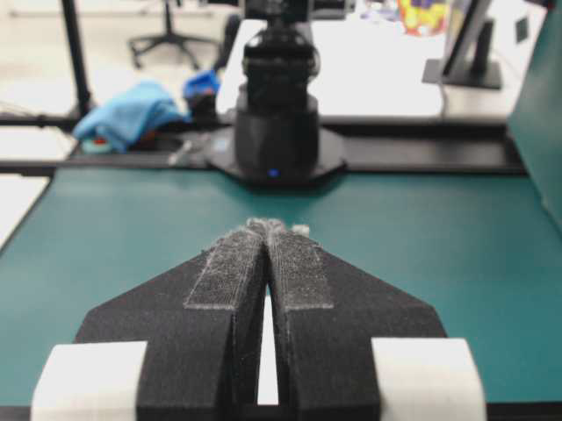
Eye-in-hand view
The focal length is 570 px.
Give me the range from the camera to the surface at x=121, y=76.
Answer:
2890 millimetres.
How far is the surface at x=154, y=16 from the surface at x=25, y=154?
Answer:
3313 millimetres.
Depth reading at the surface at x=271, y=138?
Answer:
784 millimetres.
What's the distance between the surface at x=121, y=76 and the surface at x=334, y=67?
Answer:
1814 millimetres.
